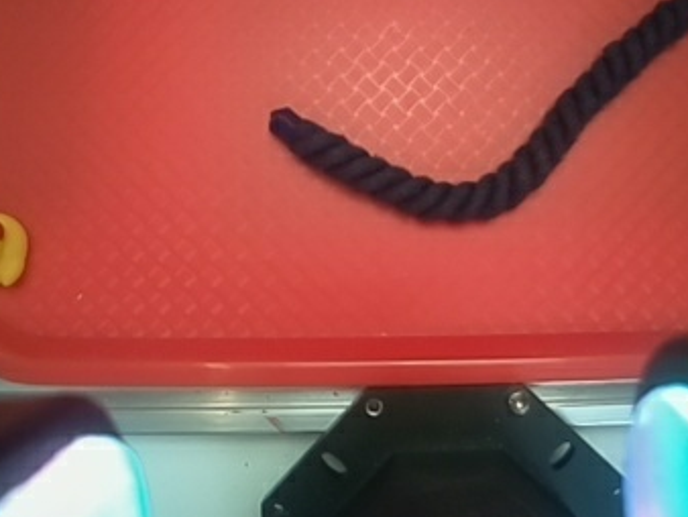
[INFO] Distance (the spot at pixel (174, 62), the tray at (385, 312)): 14.5 centimetres
